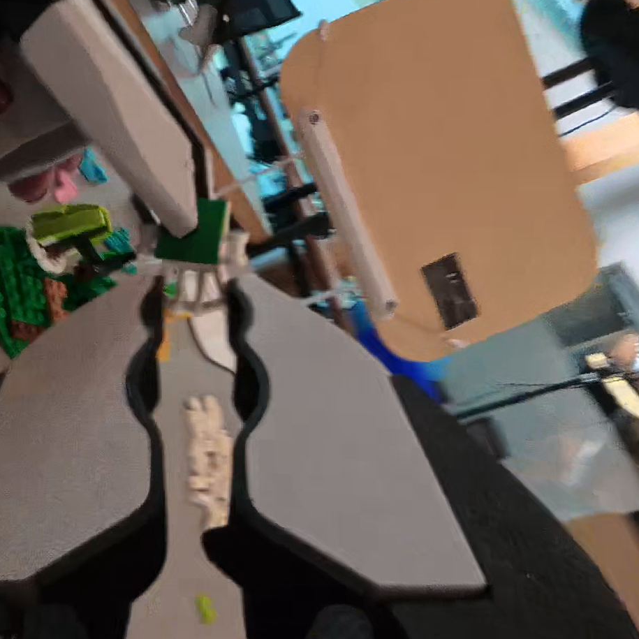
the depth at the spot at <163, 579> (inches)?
11.4 inches

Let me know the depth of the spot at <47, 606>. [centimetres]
5.6 centimetres

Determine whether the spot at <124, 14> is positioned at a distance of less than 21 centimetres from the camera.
no

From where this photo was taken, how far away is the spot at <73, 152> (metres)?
0.142 metres

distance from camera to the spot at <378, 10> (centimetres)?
54.9 centimetres

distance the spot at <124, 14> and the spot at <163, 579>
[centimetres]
49.8 centimetres

